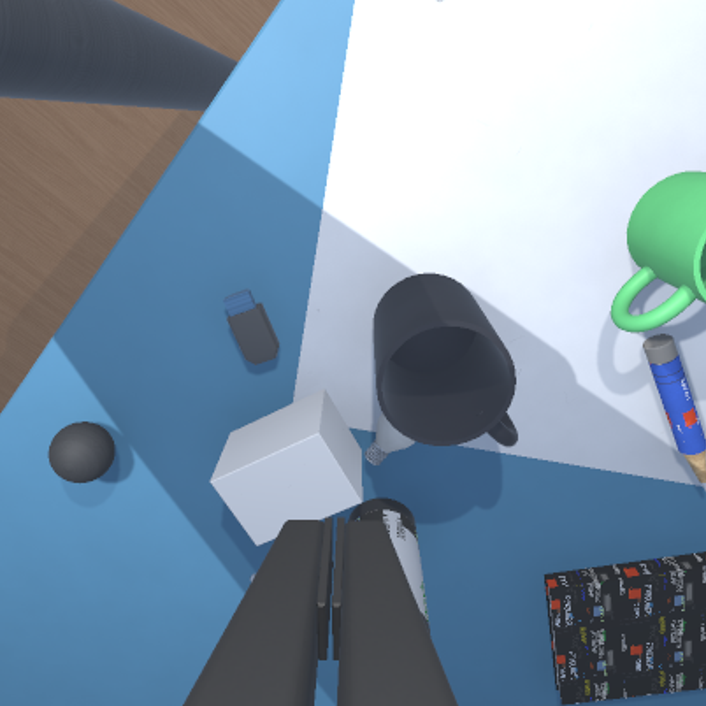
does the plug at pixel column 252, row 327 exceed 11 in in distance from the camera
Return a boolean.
True
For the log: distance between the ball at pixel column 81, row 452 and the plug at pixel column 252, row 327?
From the ball at pixel column 81, row 452 to the plug at pixel column 252, row 327 it is 5.7 in.
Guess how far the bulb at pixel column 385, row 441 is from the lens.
The depth of the bulb at pixel column 385, row 441 is 15.3 in.
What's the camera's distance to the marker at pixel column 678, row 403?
Measured from the camera, the marker at pixel column 678, row 403 is 15.1 in away.
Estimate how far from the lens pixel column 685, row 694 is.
Seen from the camera, pixel column 685, row 694 lies at a depth of 20.1 in.
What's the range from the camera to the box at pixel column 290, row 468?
The box at pixel column 290, row 468 sits 13.9 in from the camera.
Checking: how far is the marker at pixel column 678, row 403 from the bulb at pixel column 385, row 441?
A straight line from the marker at pixel column 678, row 403 to the bulb at pixel column 385, row 441 would be 7.7 in long.
